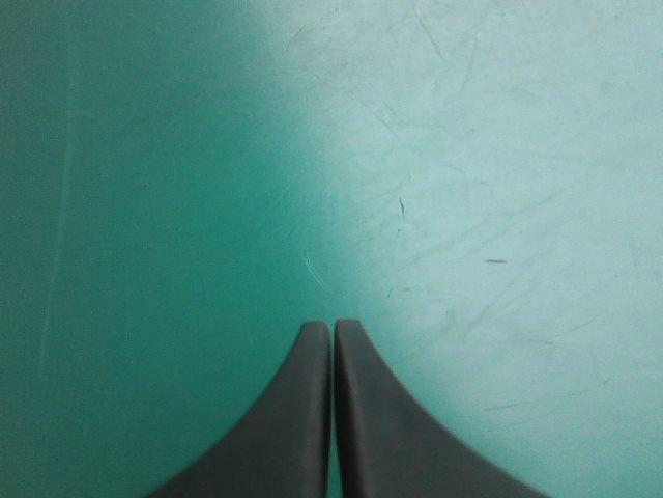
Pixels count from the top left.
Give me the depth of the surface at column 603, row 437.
The depth is 0.208 m.

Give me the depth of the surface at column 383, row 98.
The depth is 0.270 m.

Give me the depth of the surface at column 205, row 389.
The depth is 0.236 m.

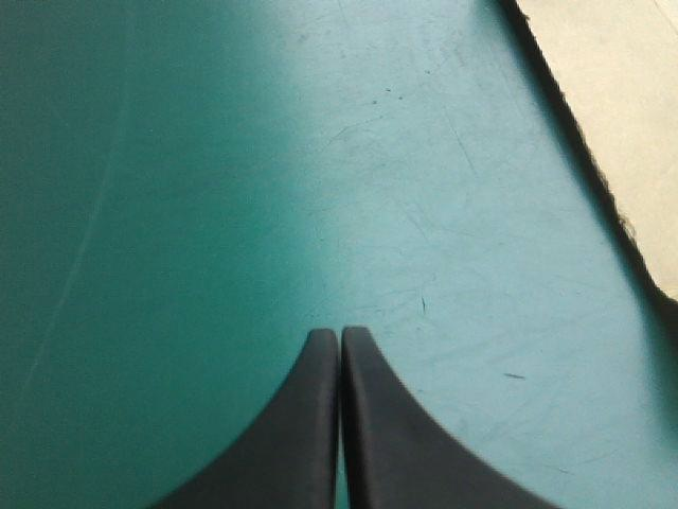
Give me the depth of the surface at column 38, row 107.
The depth is 0.332 m.

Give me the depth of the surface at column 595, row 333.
The depth is 0.244 m.

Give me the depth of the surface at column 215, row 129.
The depth is 0.318 m.

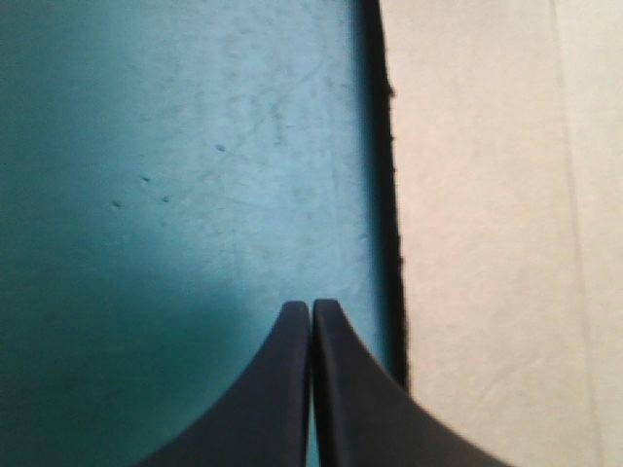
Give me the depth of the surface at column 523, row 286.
The depth is 0.204 m.

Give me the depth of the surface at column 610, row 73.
The depth is 0.230 m.

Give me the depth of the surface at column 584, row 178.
The depth is 0.220 m.

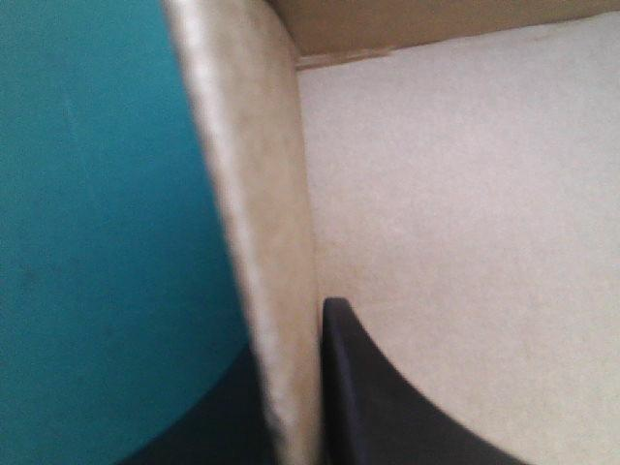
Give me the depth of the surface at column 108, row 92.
The depth is 0.156 m.

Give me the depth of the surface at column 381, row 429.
The depth is 0.066 m.

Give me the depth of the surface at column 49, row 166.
The depth is 0.162 m.

